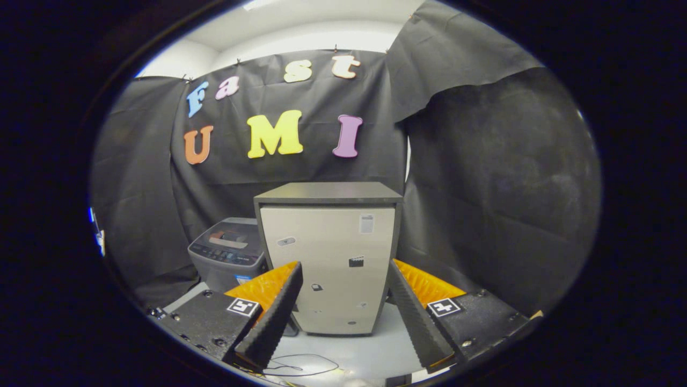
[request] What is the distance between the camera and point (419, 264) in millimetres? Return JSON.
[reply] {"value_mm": 830}
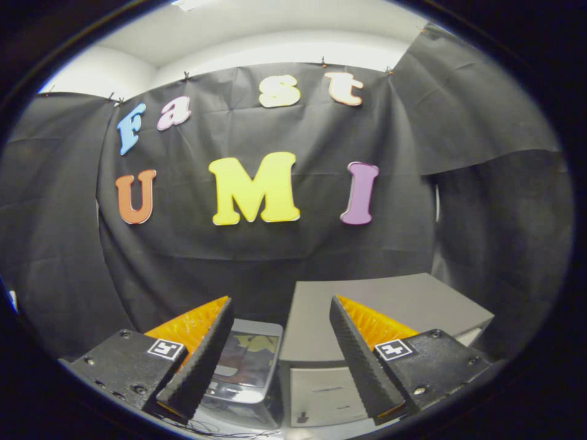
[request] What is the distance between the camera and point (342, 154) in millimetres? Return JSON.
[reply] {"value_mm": 609}
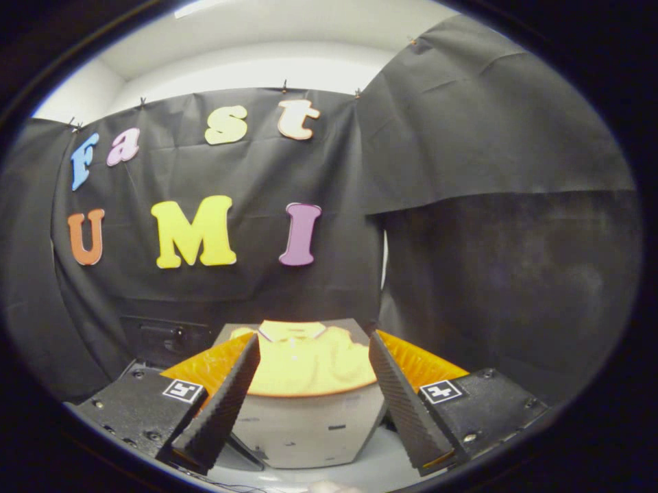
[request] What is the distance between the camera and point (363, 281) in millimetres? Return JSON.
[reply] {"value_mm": 932}
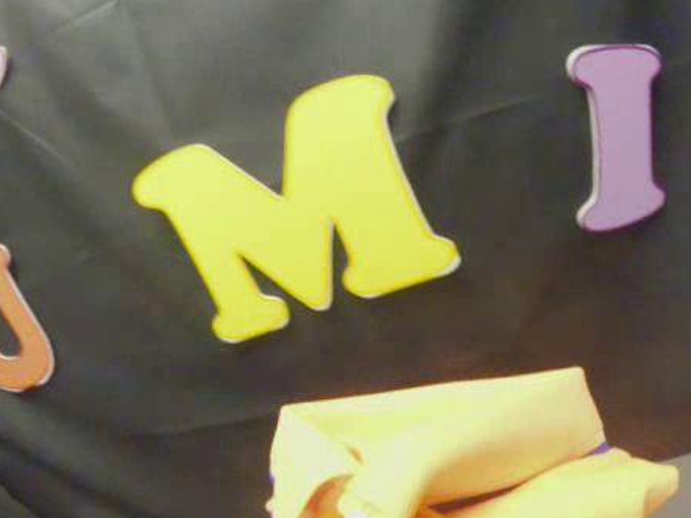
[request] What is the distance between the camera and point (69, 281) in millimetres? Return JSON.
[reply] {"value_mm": 674}
